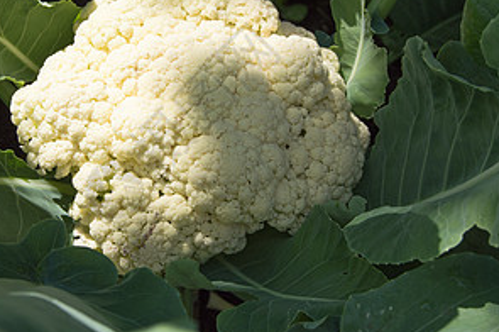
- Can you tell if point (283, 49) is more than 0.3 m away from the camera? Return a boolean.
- True
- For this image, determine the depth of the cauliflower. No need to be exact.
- 0.64 m
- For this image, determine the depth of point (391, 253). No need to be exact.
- 0.59 m
